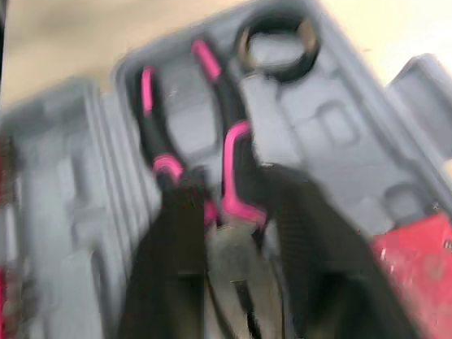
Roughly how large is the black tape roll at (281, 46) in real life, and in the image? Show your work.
Physical size ≈ 4.4 cm
Edge pixels: (237, 33), (316, 56)
Apparent size = √((316 − 237)² + (56 − 33)²) = 82 px
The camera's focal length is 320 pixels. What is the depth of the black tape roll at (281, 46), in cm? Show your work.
Depth = focal length × physical size ÷ apparent size = 320 × 4.4 ÷ 82 = 17.2 cm
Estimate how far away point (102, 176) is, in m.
0.161
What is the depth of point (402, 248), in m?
0.116
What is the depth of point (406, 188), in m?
0.133
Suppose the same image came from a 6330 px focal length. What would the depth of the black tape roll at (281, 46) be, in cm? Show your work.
Depth = focal length × physical size ÷ apparent size = 6330 × 4.4 ÷ 82 = 339.7 cm
